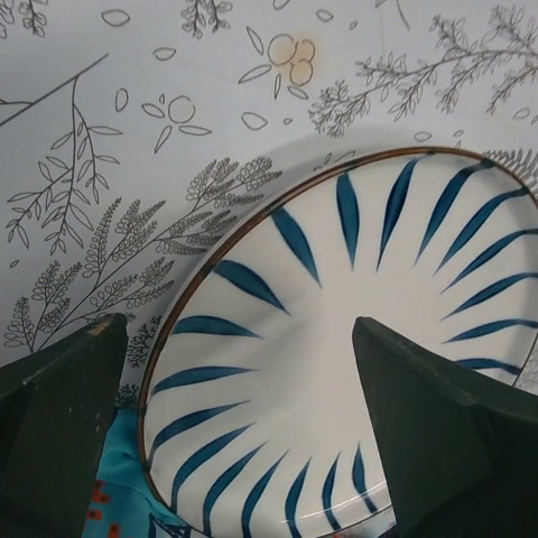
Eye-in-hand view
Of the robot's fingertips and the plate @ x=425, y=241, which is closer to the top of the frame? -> The plate @ x=425, y=241.
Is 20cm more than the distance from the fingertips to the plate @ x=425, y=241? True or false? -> True.
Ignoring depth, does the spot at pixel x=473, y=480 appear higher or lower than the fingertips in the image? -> Lower.
